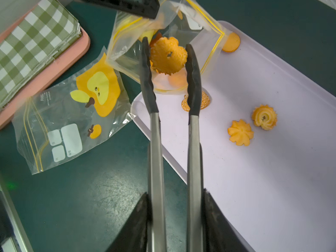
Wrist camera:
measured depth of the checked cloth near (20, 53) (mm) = 359
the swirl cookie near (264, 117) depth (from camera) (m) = 0.26
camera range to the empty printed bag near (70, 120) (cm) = 31
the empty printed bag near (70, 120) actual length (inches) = 10
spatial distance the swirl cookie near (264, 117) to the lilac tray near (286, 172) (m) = 0.09
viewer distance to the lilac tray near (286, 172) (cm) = 24
